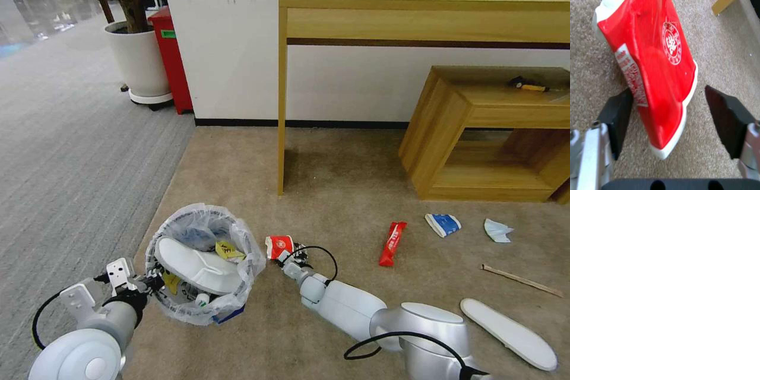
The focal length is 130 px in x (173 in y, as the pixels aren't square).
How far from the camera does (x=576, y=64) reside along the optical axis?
15.2 centimetres

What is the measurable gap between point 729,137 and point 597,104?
14.7 cm

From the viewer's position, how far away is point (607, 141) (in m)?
0.088

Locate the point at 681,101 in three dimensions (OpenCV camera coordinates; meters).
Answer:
(0.019, 0.006, 0.153)

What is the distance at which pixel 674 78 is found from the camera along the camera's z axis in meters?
0.149

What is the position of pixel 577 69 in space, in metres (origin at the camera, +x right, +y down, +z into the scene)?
(-0.107, -0.023, 0.151)

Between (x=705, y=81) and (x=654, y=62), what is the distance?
0.174 m

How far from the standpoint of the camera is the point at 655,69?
123 mm

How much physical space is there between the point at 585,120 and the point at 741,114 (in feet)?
0.521

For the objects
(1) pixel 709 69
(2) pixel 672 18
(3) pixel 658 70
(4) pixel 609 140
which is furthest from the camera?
(1) pixel 709 69

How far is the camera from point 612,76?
174 millimetres

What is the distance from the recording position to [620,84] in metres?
0.180

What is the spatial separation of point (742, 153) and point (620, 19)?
0.411ft

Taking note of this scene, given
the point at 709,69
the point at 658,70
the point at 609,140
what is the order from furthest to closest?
the point at 709,69 → the point at 658,70 → the point at 609,140

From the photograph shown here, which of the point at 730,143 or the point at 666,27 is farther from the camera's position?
the point at 666,27

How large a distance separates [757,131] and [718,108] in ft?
0.137

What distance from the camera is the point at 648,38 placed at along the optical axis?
4.74 inches

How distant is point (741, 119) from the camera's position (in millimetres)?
97

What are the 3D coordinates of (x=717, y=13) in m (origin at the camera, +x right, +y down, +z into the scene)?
(0.164, -0.192, 0.407)

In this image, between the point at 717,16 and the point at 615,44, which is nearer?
the point at 615,44

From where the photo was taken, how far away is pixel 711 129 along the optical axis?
23.3 cm

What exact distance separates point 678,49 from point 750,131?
0.105 meters

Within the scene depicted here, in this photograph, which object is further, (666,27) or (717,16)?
(717,16)
